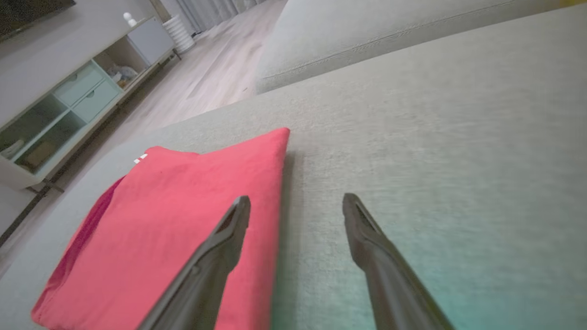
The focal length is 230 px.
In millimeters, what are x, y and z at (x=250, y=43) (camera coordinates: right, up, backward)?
(-362, 1023, -2001)

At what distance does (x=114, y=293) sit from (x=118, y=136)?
82.13 inches

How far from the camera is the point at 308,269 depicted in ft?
0.42

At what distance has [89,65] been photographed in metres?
1.77

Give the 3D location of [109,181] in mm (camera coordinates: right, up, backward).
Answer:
(-280, -24, -340)

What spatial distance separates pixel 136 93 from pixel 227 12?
5.627 ft

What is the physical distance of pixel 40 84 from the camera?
1711 mm

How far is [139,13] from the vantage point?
8.731ft

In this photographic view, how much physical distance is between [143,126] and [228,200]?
1.92 meters

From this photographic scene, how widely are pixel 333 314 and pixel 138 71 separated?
2.95 m

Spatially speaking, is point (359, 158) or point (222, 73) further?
point (222, 73)

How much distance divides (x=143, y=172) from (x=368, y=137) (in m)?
0.19

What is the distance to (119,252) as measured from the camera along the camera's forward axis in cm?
16.6

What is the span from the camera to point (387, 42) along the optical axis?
0.39 meters

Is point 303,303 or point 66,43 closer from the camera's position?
point 303,303

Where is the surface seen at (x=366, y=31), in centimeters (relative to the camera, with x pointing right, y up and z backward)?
(12.7, 23.0, -41.1)

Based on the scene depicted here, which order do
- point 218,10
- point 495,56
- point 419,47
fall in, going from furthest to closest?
point 218,10 > point 419,47 > point 495,56

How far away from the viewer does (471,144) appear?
139 mm

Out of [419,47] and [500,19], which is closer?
[419,47]

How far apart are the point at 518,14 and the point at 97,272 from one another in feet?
1.98

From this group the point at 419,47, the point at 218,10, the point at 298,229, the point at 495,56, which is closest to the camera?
the point at 298,229

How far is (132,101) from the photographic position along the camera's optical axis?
237.3 centimetres

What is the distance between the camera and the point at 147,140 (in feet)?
1.33
